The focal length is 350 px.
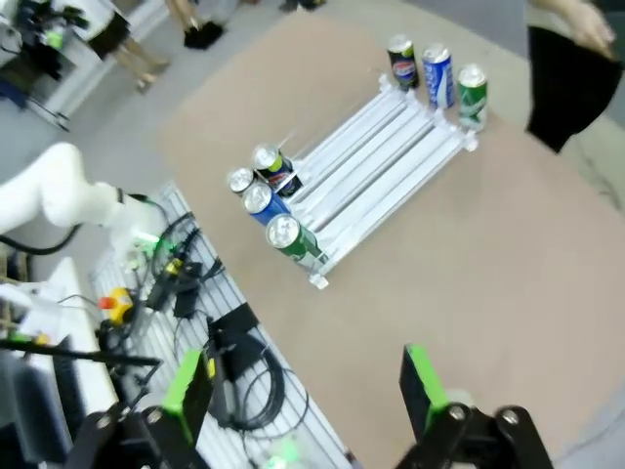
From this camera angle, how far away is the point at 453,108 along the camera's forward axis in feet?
2.02

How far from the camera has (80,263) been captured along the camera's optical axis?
2.27 m

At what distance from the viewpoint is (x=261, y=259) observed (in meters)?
0.67

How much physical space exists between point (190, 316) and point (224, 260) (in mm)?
257

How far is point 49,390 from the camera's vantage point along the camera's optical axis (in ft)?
2.81

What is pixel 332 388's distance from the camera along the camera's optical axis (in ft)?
1.76

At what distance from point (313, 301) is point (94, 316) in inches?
31.95

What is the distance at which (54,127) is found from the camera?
10.277ft

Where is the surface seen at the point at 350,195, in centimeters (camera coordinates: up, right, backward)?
(8.5, 6.7, -63.0)

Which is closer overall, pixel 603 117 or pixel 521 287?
pixel 521 287

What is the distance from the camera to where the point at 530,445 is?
0.07 m

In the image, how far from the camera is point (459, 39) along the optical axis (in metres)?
1.74

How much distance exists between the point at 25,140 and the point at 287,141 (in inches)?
155.71

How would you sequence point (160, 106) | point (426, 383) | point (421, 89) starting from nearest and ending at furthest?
point (426, 383) < point (421, 89) < point (160, 106)

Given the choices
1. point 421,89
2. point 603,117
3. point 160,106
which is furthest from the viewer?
point 160,106

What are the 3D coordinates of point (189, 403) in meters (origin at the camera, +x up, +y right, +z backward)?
(-0.051, -0.039, -0.102)

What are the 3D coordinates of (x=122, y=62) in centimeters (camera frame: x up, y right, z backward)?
(148.9, -156.2, -236.3)

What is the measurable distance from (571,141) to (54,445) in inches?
93.02

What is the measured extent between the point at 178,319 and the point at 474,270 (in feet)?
2.33

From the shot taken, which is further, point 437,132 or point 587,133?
point 587,133

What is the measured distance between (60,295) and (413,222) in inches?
45.45

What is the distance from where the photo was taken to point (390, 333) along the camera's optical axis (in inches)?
20.95

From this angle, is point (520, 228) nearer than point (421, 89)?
Yes
